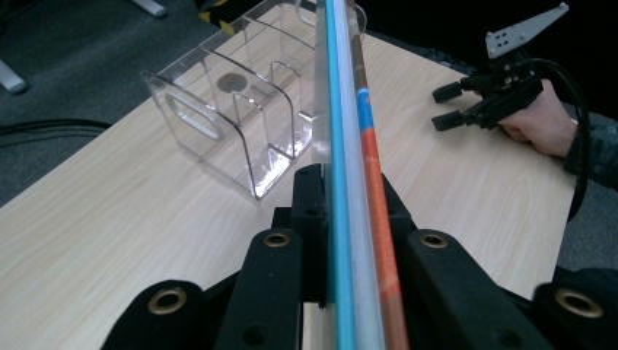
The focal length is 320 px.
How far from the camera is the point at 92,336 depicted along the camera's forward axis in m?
0.33

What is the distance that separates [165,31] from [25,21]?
2.560 ft

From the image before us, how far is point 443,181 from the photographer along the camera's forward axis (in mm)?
434

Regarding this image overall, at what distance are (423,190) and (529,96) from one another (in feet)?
0.58

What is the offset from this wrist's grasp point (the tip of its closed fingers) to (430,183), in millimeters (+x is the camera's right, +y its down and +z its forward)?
(156, 3, 318)

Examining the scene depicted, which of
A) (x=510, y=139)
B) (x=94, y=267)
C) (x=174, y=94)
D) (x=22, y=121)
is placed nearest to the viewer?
(x=174, y=94)

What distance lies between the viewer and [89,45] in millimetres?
1641

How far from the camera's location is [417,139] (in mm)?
471

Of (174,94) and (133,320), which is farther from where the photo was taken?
(174,94)

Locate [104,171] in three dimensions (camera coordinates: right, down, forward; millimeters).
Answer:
(-284, -5, 435)

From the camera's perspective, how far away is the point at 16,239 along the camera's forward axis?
38.2 centimetres

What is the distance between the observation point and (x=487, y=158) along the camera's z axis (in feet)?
1.50

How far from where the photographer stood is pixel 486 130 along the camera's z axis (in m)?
0.48

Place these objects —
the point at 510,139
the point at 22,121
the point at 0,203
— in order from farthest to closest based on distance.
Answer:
the point at 22,121, the point at 0,203, the point at 510,139

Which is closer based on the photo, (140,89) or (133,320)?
(133,320)

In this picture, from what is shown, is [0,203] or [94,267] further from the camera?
[0,203]

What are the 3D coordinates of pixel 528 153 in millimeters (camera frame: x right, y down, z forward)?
(322, -31, 461)

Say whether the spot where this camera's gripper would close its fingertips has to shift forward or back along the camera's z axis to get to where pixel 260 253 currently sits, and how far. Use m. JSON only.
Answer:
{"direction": "back", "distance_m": 0.043}

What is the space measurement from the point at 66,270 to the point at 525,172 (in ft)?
1.98

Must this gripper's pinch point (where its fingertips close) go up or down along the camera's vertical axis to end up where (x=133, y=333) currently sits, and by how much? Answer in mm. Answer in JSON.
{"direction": "down", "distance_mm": 20}

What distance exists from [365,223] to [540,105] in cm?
46.6

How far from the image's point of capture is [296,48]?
1.489ft

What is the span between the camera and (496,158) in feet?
1.50

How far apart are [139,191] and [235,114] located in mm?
173

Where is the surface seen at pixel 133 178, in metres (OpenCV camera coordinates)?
(-0.239, 0.005, 0.429)

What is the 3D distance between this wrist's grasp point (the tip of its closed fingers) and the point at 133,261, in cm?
34.7

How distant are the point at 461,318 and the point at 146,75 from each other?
366mm
